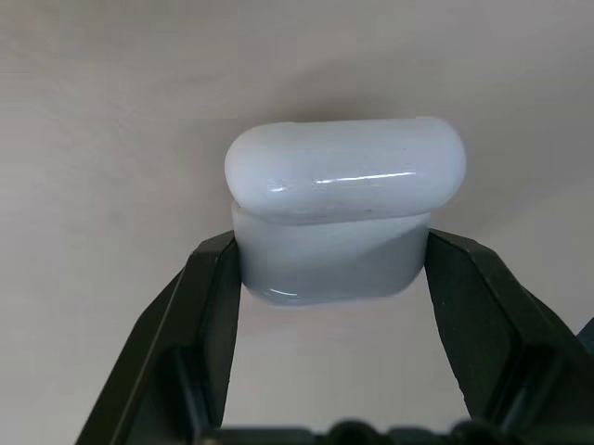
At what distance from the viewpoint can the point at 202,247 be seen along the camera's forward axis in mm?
89

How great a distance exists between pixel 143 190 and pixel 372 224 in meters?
0.06

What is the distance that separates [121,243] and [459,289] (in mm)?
89

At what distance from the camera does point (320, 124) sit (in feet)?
0.27

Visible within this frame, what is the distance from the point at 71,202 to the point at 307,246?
0.07m

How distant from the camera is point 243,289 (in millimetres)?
108

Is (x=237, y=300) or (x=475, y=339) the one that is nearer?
(x=475, y=339)

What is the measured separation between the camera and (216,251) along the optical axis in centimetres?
8.4

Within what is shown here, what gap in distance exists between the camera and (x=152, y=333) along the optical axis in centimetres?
6.4

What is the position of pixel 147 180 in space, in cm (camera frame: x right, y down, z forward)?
(-4.0, -1.2, 9.8)

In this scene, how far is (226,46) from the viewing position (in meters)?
0.09

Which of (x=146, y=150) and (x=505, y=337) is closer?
(x=505, y=337)

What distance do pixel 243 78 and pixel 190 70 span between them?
0.044 feet

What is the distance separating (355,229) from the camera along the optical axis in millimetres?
85

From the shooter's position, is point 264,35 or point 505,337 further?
point 264,35

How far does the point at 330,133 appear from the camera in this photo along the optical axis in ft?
0.26

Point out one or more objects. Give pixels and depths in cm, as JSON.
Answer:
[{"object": "white case", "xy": [344, 218], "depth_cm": 8.1}]

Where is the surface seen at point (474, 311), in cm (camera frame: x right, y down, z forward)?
(3.5, 1.7, 7.2)
